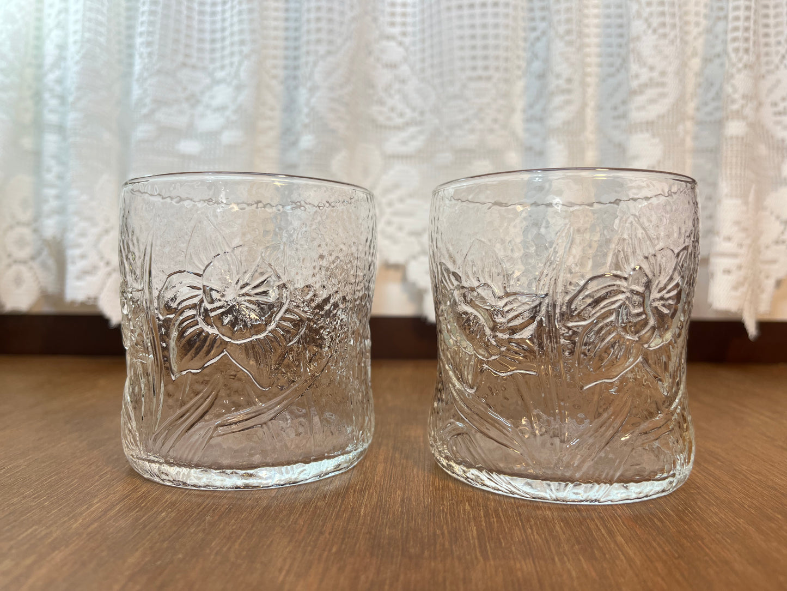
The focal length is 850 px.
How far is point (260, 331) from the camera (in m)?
0.27
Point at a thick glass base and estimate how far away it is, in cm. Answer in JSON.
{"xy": [564, 487], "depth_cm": 24.9}
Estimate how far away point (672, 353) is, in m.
0.26
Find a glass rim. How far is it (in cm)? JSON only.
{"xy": [562, 171], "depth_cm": 25.3}
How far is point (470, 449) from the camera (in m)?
0.27
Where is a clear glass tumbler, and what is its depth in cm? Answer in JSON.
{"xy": [563, 332], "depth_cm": 25.2}
